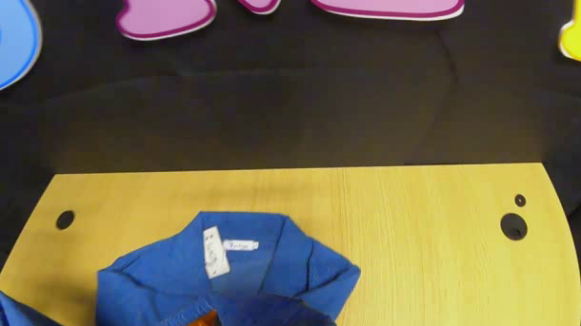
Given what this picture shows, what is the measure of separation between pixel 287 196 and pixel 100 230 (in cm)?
36.6

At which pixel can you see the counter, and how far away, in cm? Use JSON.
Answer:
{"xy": [450, 288], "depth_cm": 35.8}

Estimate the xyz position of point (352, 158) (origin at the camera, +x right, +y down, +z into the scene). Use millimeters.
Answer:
(107, -10, 515)

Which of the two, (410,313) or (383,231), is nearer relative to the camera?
(410,313)

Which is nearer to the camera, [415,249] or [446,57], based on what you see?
[446,57]

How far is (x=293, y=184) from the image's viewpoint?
53.4cm

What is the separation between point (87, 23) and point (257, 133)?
30.4 cm

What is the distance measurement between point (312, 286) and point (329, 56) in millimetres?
323

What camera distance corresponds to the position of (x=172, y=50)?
32.3cm

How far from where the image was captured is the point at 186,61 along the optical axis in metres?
0.340

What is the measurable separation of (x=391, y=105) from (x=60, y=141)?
59.2 centimetres

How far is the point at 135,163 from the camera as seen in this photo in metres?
0.557

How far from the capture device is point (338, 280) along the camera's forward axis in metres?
0.361

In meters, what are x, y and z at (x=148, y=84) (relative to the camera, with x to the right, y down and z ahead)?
(-0.187, -0.126, 0.369)

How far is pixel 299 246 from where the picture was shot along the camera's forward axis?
16.79 inches

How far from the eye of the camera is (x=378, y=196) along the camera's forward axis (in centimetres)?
49.5

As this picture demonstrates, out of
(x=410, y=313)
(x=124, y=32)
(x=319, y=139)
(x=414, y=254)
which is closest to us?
(x=124, y=32)

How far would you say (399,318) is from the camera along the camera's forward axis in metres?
0.338
